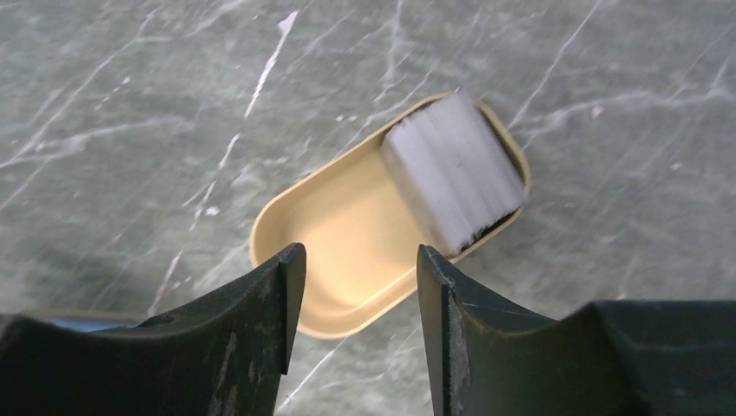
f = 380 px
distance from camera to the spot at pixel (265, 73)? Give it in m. 0.302 m.
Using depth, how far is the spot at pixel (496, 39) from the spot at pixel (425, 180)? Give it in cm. 16.0 cm.
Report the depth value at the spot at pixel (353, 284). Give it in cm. 27.9 cm.
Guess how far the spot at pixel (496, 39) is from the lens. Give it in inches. 12.2 in.
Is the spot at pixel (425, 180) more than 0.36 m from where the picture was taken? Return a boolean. False
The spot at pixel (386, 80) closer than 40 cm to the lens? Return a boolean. True
